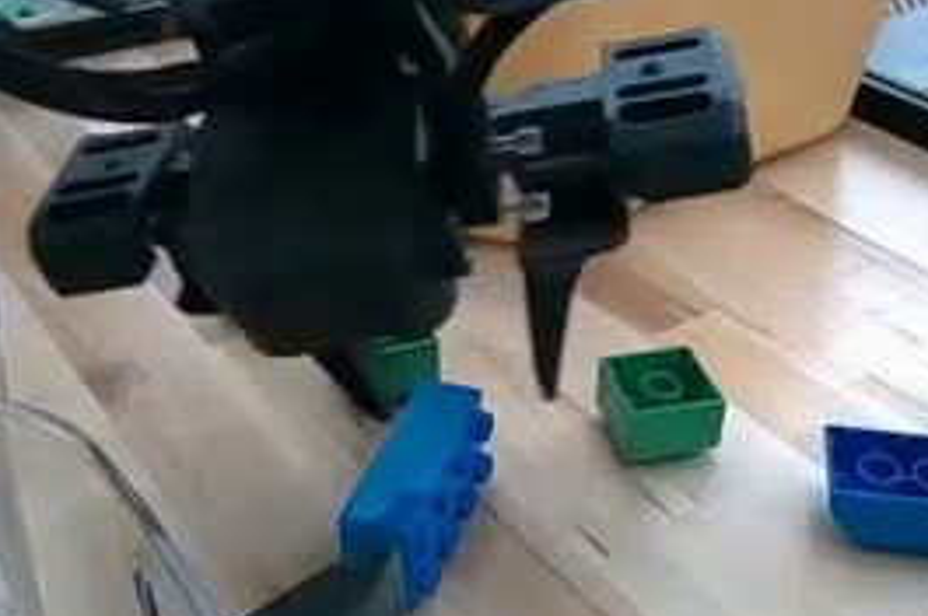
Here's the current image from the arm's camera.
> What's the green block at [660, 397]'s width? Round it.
0.04 m.
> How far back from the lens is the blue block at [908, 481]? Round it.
0.33 m.
